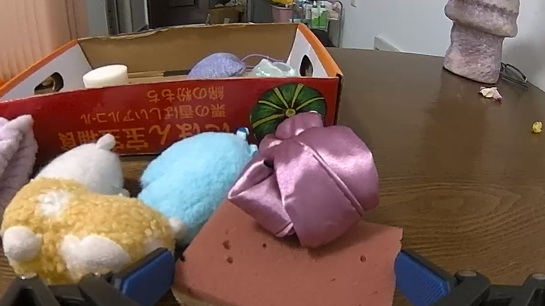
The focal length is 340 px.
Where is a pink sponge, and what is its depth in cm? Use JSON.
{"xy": [284, 280], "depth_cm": 12.9}
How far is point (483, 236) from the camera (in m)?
0.212
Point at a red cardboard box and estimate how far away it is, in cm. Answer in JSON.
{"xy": [175, 112], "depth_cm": 24.5}
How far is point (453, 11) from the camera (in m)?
0.476
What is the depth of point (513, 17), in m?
0.427
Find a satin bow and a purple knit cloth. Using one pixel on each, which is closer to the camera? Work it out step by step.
Satin bow: pixel (311, 180), depth ~ 13.4 cm
Purple knit cloth: pixel (216, 65), depth ~ 30.9 cm
Compare the depths: 13.4 < 30.9
Answer: satin bow
